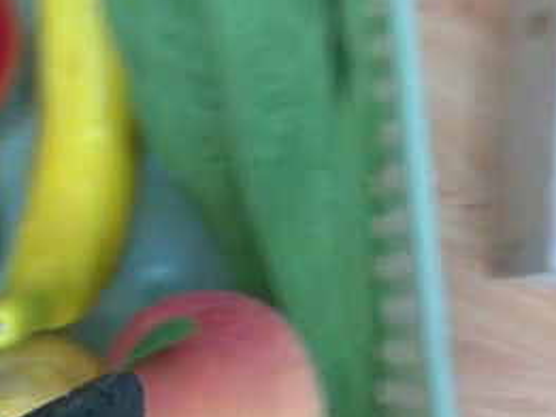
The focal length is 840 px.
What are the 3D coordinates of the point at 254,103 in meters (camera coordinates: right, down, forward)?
(-0.006, -0.031, 0.257)

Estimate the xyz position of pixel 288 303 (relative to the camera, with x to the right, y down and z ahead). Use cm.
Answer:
(0.4, 3.2, 27.9)

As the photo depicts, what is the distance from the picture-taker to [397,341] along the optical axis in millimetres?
284

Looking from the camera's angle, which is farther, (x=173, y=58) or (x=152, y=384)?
(x=173, y=58)

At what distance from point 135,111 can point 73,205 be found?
0.038 meters

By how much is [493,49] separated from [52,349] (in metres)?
0.230

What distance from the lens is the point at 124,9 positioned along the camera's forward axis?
272 mm

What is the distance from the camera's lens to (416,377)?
273 mm

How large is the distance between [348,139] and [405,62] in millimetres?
33

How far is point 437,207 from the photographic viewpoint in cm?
35.9

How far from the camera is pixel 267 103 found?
25.8 cm

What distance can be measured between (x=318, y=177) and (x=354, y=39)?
0.045m

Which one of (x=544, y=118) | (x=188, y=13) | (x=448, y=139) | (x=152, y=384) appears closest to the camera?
(x=152, y=384)

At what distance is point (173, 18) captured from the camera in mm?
262

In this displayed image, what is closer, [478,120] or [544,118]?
[544,118]

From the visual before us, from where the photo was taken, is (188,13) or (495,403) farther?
(495,403)

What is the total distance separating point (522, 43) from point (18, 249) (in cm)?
22.5

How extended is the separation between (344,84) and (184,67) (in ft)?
0.160

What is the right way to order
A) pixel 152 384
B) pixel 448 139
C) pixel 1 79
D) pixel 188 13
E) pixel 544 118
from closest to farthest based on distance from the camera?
pixel 152 384 → pixel 188 13 → pixel 1 79 → pixel 544 118 → pixel 448 139

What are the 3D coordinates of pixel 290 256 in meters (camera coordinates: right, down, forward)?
(0.005, 0.016, 0.273)

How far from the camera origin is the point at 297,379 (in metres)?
0.245

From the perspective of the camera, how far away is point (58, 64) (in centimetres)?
29.0

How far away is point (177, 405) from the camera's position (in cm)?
23.0
